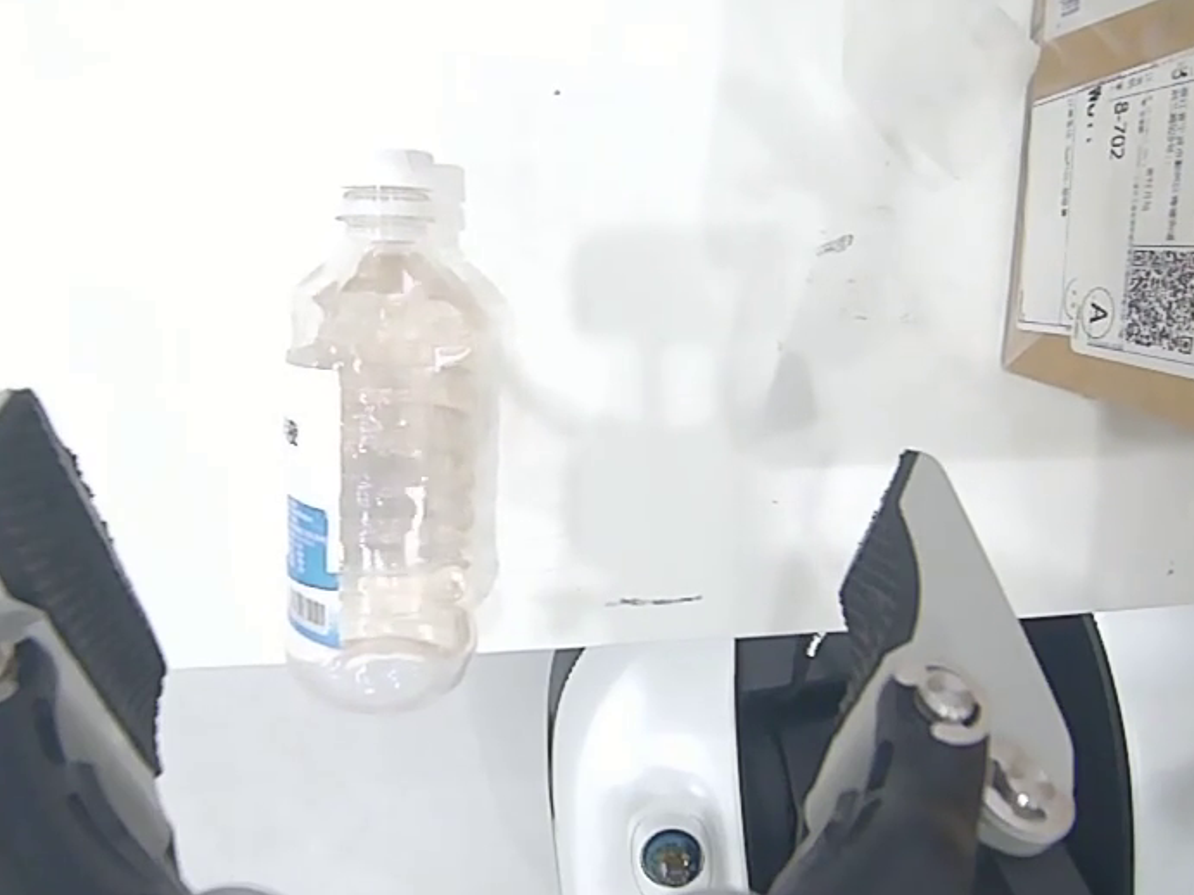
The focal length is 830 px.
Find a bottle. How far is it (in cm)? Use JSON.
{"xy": [393, 344], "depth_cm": 27.5}
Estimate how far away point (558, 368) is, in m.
0.302
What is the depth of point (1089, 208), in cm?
23.7
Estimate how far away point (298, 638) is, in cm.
27.3
